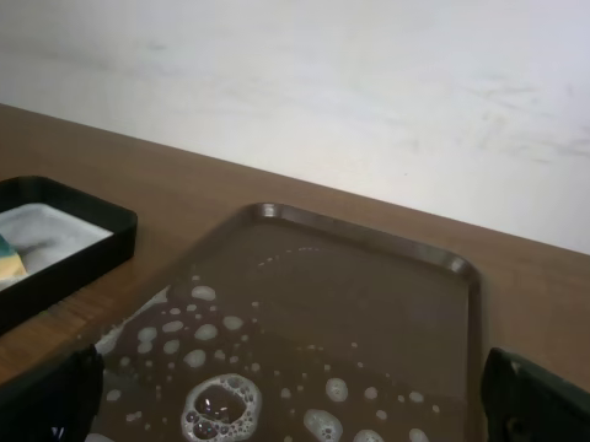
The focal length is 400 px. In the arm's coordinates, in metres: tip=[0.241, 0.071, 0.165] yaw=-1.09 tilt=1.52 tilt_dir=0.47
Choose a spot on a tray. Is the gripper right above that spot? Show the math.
Tray: at (352, 298)
Spot straight below the gripper: below the image
Offset right in the image ≈ 0.079 m
Offset up in the image ≈ 0.253 m
Image right, in the arm's axes = (cos(yaw), sin(yaw)) = (cos(-1.09), sin(-1.09)) = (0.462, -0.887)
Image up, in the arm's axes = (-sin(yaw), cos(yaw)) = (0.887, 0.462)
Move = offset right × image right + offset up × image up = 0.079 × (0.462, -0.887) + 0.253 × (0.887, 0.462) = (0.261, 0.047) m
Goal = tip + move = (0.241, 0.071) + (0.261, 0.047) = (0.502, 0.118) m
Length of the move = √(0.261² + 0.047²) = 0.265 m
Lined up (within 0.02 m)? 0.265 ≥ 0.02, so no
